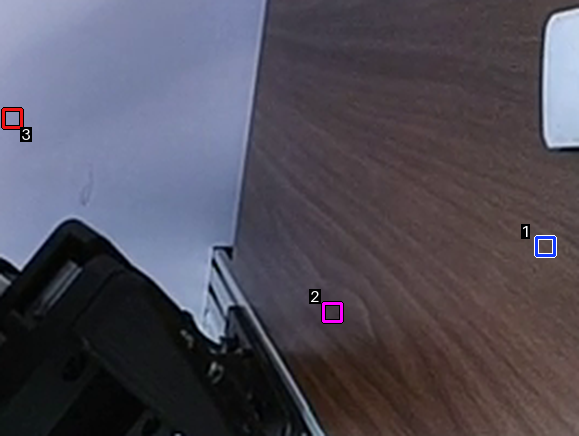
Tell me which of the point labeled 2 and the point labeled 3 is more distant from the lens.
the point labeled 3
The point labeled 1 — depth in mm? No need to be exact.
264 millimetres
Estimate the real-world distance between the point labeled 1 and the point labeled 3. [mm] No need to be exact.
535 millimetres
